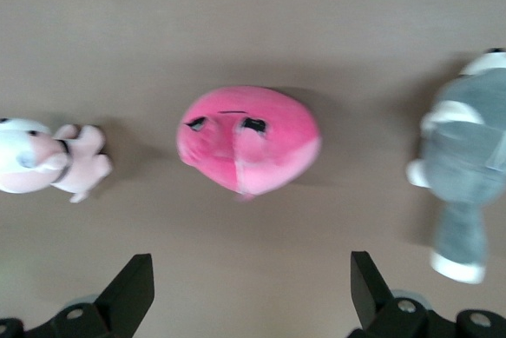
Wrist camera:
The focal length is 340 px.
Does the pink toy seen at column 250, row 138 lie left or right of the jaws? Left
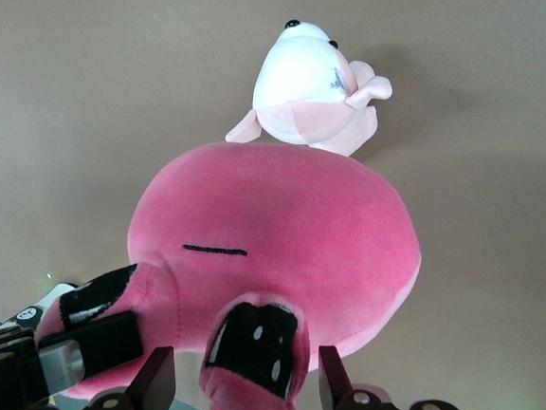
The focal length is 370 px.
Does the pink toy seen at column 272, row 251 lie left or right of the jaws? Right
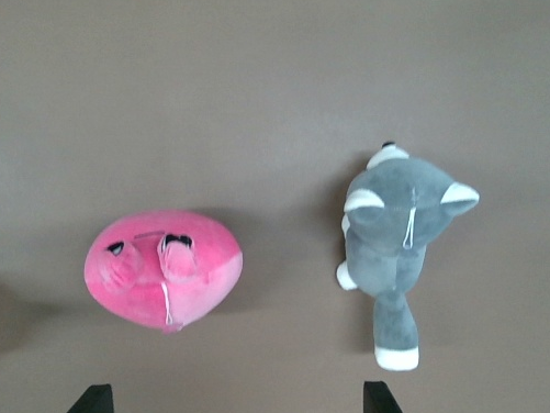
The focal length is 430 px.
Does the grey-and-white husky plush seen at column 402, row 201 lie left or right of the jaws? Right
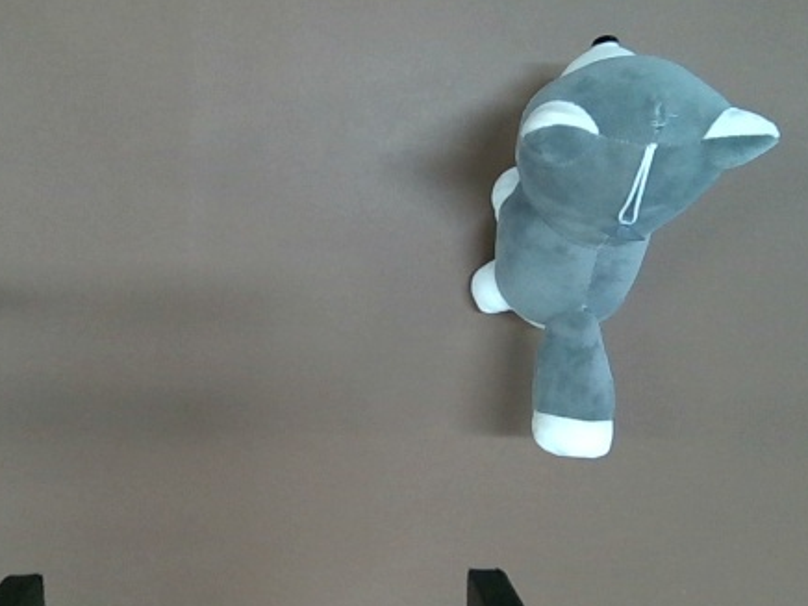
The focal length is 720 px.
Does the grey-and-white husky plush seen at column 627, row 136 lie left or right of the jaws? Right
